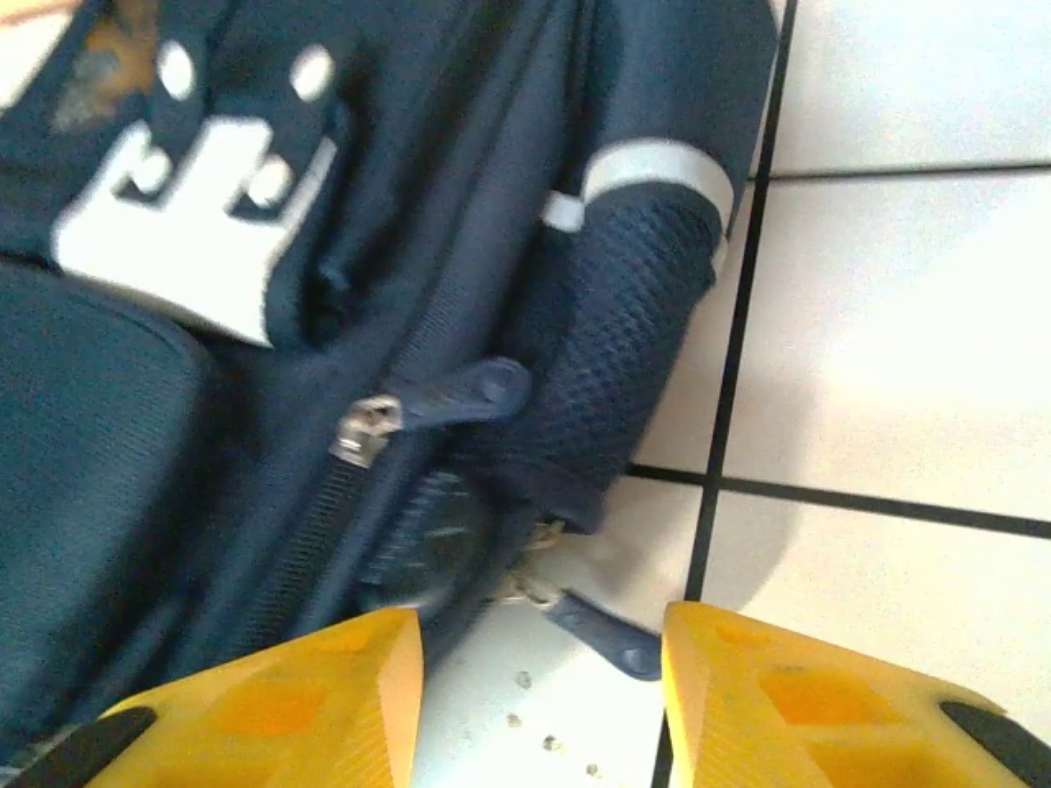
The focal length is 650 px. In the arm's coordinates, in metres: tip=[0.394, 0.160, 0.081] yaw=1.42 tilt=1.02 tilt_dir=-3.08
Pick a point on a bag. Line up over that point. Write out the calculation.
Bag: pixel (352, 286)
Where the gripper would land: (623, 681)
Offset right in the picture ≈ -0.048 m
Offset up in the picture ≈ 0.086 m
Picture right, in the arm's axes = (cos(yaw), sin(yaw)) = (cos(1.42), sin(1.42)) = (0.150, 0.989)
Picture up, in the arm's axes = (-sin(yaw), cos(yaw)) = (-0.989, 0.150)
Move = offset right × picture right + offset up × picture up = -0.048 × (0.150, 0.989) + 0.086 × (-0.989, 0.150) = (-0.092, -0.035) m
Goal = tip + move = (0.394, 0.160) + (-0.092, -0.035) = (0.302, 0.125) m
Length of the move = √((-0.092)² + (-0.035)²) = 0.098 m
Lined up already (within 0.02 m)? 0.098 ≥ 0.02, so no
